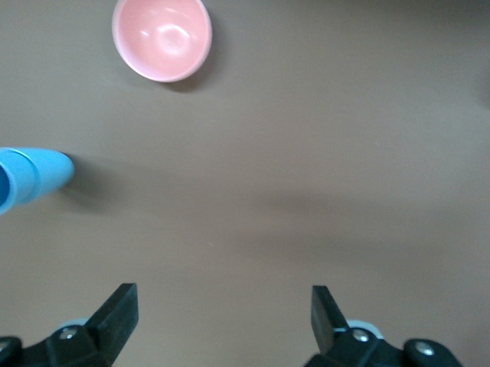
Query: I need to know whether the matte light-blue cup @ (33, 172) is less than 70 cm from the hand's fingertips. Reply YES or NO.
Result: YES.
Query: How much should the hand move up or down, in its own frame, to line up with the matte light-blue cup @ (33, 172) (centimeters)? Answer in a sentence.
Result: The TCP, moving up or down in the gripper's frame to center on the matte light-blue cup @ (33, 172), needs to go 4.9 cm up.
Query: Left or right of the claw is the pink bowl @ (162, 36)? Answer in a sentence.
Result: From the hand's current position, the pink bowl @ (162, 36) is to the left.
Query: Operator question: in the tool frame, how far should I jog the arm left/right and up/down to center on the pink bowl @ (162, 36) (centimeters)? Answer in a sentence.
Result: The alignment correction needed for the pink bowl @ (162, 36) in gripper coordinates is 11.8 cm left and 25.6 cm up.
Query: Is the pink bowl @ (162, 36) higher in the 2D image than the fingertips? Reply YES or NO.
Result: YES.
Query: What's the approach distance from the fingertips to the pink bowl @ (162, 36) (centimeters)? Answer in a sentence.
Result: Along the gripper's pointing direction, the pink bowl @ (162, 36) lies ahead of the fingertips by 32.8 cm.
